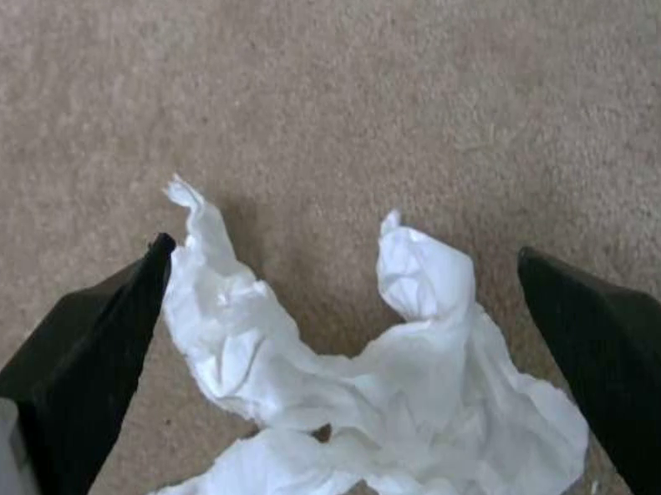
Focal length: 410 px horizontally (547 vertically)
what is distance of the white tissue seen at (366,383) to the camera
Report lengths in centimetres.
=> Maybe 14.5cm.
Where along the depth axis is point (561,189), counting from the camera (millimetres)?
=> Depth: 176mm.
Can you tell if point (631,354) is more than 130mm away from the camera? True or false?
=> false
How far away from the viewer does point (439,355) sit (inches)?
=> Roughly 5.5in.
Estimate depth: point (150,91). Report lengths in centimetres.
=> It's roughly 21.1cm from the lens.
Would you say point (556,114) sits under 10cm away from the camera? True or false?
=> false
